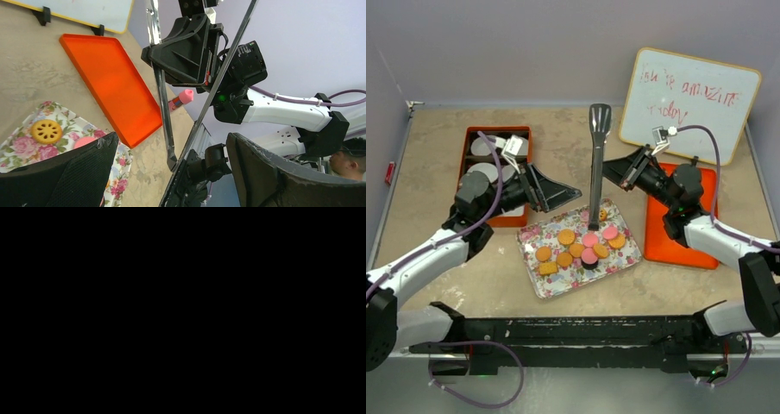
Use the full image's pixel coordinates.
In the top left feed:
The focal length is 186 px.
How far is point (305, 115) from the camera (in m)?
0.374
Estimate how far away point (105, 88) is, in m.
0.479
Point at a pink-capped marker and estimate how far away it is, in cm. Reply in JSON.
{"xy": [183, 97], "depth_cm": 59.5}
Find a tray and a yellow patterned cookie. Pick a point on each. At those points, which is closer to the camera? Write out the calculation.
Tray: pixel (17, 147), depth ≈ 27.7 cm
Yellow patterned cookie: pixel (46, 131), depth ≈ 31.0 cm
Compare the depths: 27.7 < 31.0
Closer to the camera: tray
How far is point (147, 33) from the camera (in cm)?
73.3
